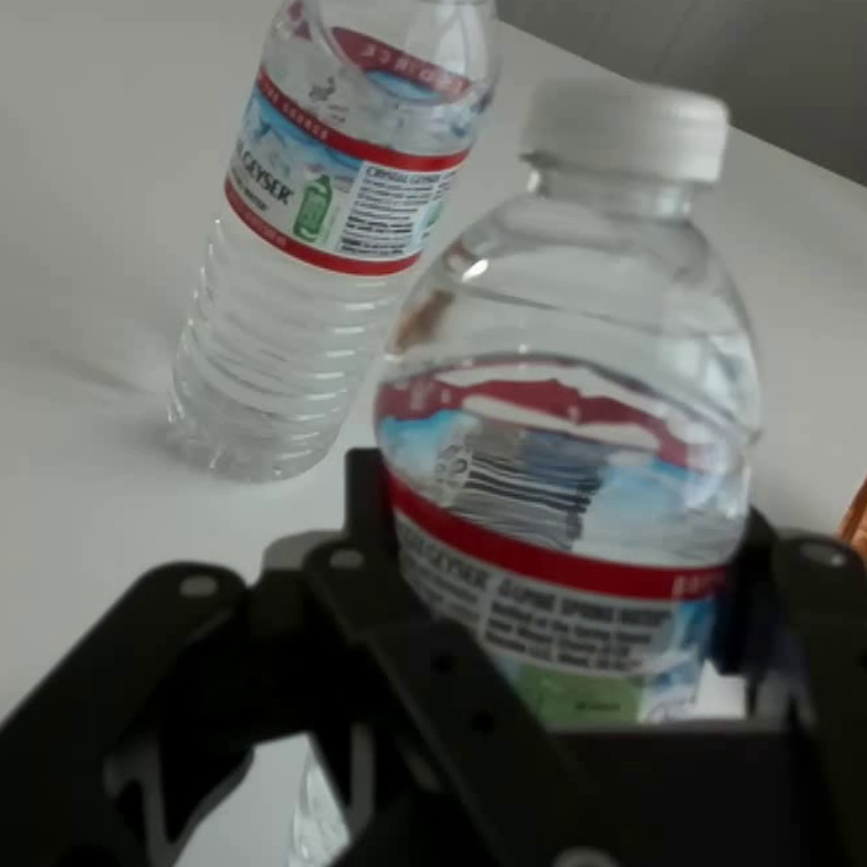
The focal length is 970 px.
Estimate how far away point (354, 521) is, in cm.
13.8
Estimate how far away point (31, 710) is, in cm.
9.6
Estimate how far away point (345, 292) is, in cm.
27.1
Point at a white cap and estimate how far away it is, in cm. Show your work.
Pixel: (606, 123)
Edges: (620, 169), (633, 82)
Apparent size = sqrt((633 - 620)**2 + (169 - 82)**2) = 88 px
True size ~ 1.1 cm
Depth = focal length * true size / apparent size = 970 * 1.1 / 88 = 12.1 cm
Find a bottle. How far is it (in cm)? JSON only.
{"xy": [378, 70], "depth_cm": 23.4}
